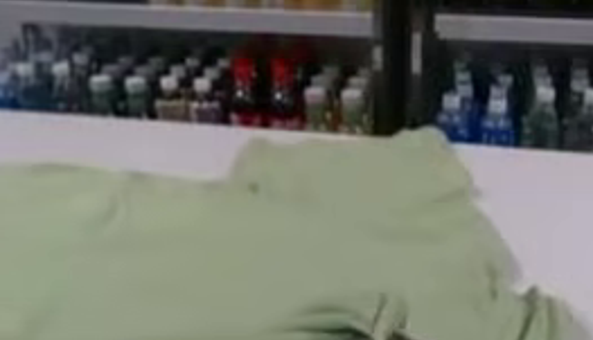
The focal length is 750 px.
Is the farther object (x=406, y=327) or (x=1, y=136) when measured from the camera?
(x=1, y=136)

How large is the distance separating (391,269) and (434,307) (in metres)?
0.05

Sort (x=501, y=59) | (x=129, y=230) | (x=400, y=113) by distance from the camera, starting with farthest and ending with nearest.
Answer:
(x=501, y=59), (x=400, y=113), (x=129, y=230)

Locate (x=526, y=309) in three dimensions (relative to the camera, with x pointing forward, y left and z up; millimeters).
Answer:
(396, -126, -76)

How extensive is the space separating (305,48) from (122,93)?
0.38m

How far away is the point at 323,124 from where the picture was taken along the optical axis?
1.42 metres

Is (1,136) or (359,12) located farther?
(359,12)

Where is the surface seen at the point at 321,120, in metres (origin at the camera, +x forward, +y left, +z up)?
(1.414, -0.050, 0.092)

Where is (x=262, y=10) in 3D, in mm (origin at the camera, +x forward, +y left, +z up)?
(1341, 56, 282)

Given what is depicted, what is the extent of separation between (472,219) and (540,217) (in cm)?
4.7

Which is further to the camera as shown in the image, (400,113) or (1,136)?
(400,113)

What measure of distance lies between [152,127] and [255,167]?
13.3 cm

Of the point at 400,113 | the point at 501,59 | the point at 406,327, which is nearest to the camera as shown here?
the point at 406,327

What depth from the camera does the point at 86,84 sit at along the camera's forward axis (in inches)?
60.42

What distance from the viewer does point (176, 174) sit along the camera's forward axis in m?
0.58

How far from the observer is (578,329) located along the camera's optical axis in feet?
1.26

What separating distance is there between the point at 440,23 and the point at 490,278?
0.88m

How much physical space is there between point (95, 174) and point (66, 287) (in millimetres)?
150

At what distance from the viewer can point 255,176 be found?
0.57 meters

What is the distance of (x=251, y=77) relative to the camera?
1.43m

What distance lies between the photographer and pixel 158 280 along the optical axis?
452 millimetres

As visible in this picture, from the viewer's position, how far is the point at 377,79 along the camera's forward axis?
4.164ft

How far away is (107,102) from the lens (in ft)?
4.98
